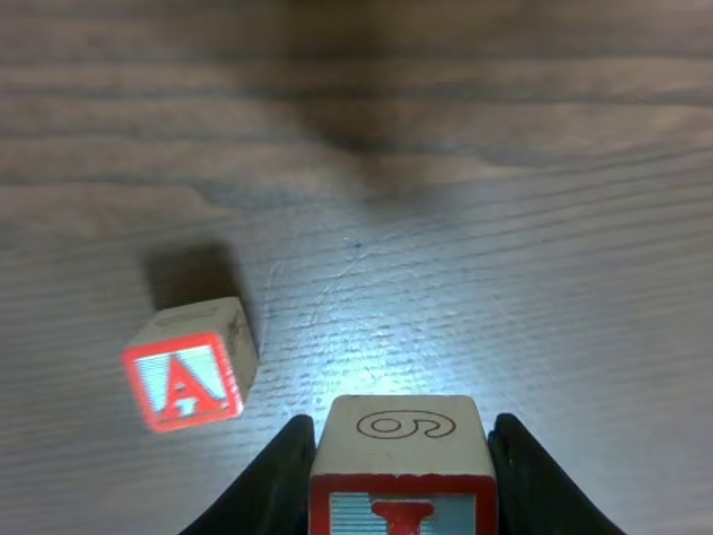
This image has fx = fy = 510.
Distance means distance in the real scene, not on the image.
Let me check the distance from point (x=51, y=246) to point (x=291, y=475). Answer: 138 millimetres
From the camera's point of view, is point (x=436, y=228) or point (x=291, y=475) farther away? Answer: Point (x=436, y=228)
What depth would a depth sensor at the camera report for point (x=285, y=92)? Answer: 161 millimetres
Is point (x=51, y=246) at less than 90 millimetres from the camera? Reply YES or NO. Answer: NO
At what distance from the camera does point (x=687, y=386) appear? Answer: 193 millimetres
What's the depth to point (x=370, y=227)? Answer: 173 millimetres
